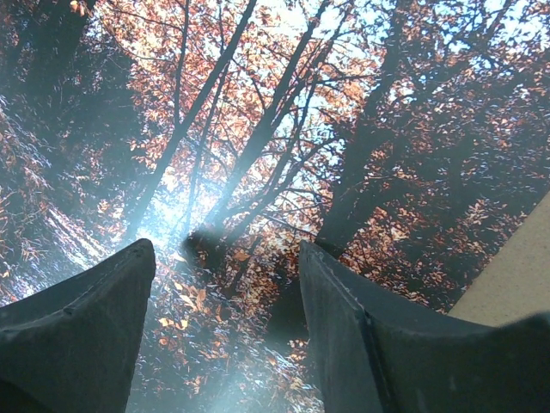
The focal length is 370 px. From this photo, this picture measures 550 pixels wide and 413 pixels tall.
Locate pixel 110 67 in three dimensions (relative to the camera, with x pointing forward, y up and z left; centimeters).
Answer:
(16.8, 6.6, 7.9)

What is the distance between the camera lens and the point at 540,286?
138mm

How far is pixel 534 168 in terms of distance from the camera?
5.39 inches

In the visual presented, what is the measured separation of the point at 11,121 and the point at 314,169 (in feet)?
0.518

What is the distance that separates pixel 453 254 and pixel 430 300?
0.063 feet

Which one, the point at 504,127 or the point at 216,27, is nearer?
the point at 504,127

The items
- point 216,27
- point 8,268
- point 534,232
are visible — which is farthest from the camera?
point 8,268

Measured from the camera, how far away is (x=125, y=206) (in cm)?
16.9

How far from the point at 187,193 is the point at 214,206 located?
14 mm

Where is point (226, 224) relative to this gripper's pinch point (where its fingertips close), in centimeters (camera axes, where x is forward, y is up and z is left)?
(1.1, 0.9, 0.2)

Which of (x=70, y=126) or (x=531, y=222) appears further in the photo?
(x=70, y=126)

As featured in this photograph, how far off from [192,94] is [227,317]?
0.100 m

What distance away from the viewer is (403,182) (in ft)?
0.479

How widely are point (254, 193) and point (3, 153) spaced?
0.453 ft

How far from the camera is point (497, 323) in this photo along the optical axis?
0.460ft

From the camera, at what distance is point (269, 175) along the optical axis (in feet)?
0.512

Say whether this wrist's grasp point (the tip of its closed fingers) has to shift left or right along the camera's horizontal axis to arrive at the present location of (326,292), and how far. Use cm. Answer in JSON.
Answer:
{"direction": "right", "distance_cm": 3.4}

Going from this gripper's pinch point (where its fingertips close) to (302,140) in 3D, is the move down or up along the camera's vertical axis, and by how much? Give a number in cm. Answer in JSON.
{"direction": "up", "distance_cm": 4.4}

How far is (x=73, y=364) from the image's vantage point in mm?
75

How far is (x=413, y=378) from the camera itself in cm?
5.9

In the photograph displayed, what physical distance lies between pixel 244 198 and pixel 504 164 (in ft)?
0.321

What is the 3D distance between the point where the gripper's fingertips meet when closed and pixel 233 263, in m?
0.013

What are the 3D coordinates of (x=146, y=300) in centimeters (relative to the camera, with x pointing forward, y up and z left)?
(13.2, -3.5, 4.7)

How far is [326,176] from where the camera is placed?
0.497 feet

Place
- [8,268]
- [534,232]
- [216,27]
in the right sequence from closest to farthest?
[534,232], [216,27], [8,268]

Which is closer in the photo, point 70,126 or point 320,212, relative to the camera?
point 320,212

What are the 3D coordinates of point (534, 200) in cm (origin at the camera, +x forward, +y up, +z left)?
(13.7, 0.2, -9.1)
